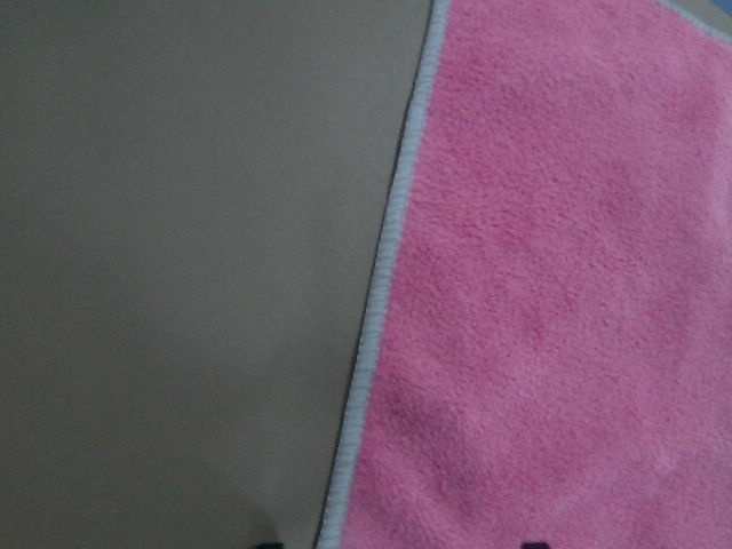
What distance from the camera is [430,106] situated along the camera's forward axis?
181mm

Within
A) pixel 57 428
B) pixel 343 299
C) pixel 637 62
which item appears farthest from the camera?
pixel 637 62

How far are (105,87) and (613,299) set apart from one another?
0.184 meters

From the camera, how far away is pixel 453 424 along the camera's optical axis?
0.172 meters

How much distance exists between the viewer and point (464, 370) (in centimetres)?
17.6

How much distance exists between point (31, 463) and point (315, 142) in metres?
0.117

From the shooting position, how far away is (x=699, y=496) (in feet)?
0.682

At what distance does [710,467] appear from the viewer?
211 millimetres

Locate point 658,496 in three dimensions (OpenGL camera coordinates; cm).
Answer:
(11.1, -8.3, -20.0)

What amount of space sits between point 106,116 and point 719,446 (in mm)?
252

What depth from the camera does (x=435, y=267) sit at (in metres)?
0.176

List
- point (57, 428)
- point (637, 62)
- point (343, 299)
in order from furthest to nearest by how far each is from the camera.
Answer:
point (637, 62) > point (343, 299) > point (57, 428)

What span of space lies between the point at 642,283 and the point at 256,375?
15.0cm

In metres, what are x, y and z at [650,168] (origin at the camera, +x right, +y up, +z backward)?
(0.113, 0.043, -0.210)

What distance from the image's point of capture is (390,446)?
0.165 metres

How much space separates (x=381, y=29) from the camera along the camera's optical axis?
178 millimetres

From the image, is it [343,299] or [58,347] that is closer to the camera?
[58,347]

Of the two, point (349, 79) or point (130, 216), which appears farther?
point (349, 79)

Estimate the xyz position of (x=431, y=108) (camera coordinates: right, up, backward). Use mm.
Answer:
(22, 58, -181)

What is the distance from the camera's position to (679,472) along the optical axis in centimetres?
20.5

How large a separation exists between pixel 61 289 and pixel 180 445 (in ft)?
0.171

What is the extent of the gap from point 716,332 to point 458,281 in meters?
0.121

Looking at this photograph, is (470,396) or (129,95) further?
(470,396)
